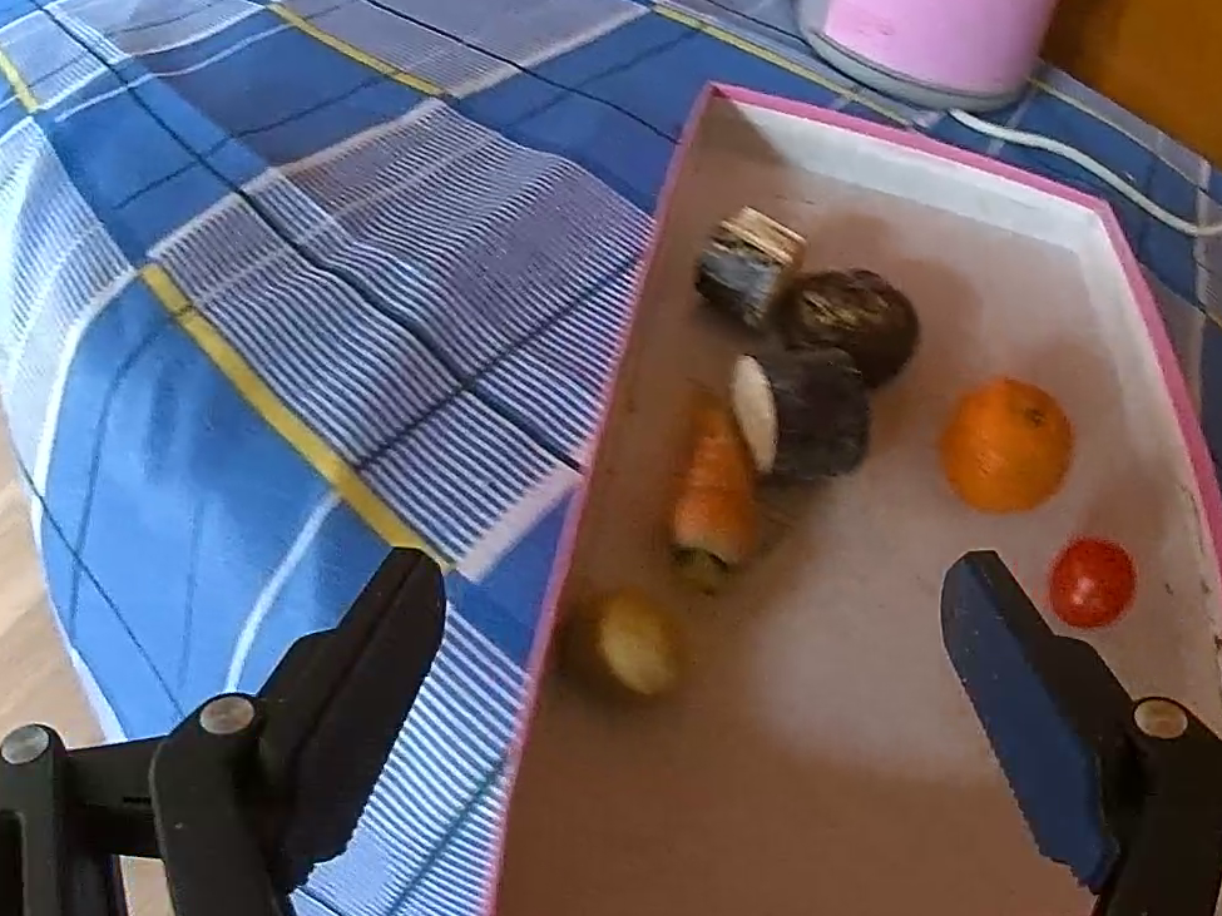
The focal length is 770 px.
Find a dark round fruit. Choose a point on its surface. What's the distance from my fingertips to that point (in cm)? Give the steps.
Where the fingertips would meet: at (687, 545), depth ≈ 13.1 cm
Dark round fruit: at (854, 313), depth ≈ 22.7 cm
Ahead = object depth − fingertip depth = 22.7 − 13.1 = 9.6 cm
Right of the fingertips ≈ 5.0 cm
Down from the fingertips ≈ -4.4 cm
Straight-line distance = √(ahead² + right² + down²) = √(9.6² + 5.0² + (-4.4)²) = 11.7 cm
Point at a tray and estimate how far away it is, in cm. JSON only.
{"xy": [805, 828], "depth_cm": 14.4}
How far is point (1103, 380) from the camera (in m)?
0.263
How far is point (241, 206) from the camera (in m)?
0.247
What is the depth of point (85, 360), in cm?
20.3
